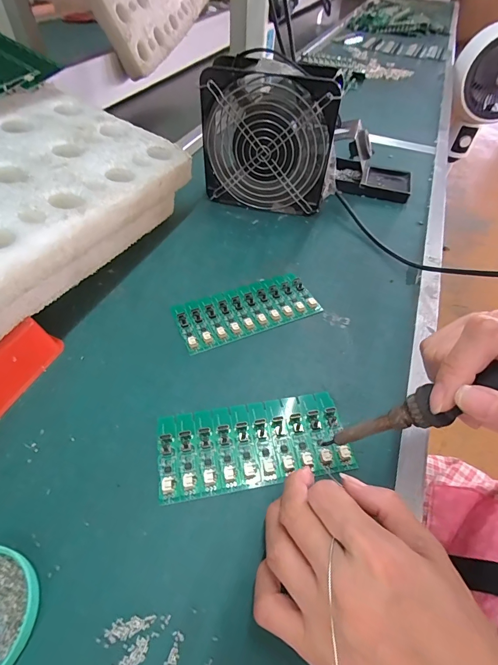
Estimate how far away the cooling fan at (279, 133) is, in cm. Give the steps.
Edge pixels: (268, 49), (268, 211)
Physical size: about 19.7 cm
Size in pixels = 211 - 49 = 162 px
Focal length: about 350 px
Depth = focal length * physical size / size in pixels = 350 * 19.7 / 162 = 42.6 cm
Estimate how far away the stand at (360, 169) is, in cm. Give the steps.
Edge pixels: (359, 119), (359, 195)
Physical size: about 10.9 cm
Size in pixels = 195 - 119 = 76 px
Depth = focal length * physical size / size in pixels = 350 * 10.9 / 76 = 50.2 cm
